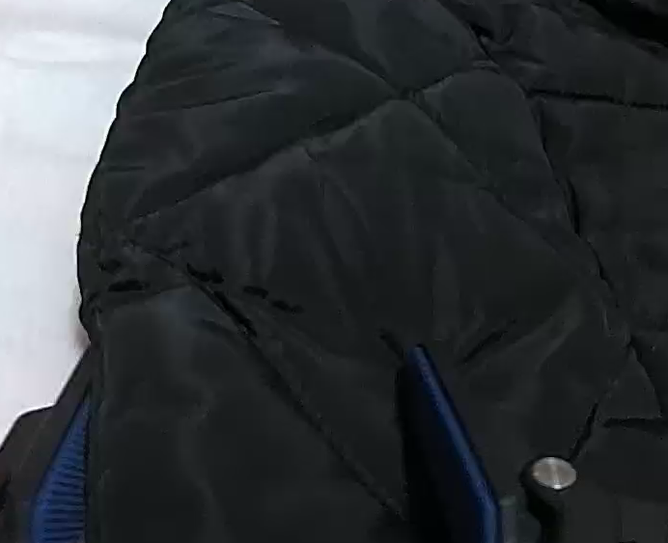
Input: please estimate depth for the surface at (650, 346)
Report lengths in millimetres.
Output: 137 mm, roughly.
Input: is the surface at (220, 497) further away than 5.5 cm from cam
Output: yes
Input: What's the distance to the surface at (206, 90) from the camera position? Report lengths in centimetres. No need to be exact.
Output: Its depth is about 13 cm.
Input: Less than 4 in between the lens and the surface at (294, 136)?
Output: no
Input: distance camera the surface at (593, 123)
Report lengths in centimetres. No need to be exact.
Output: Close to 17 cm.
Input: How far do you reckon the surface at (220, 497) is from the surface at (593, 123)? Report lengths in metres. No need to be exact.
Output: They're about 0.16 m apart.
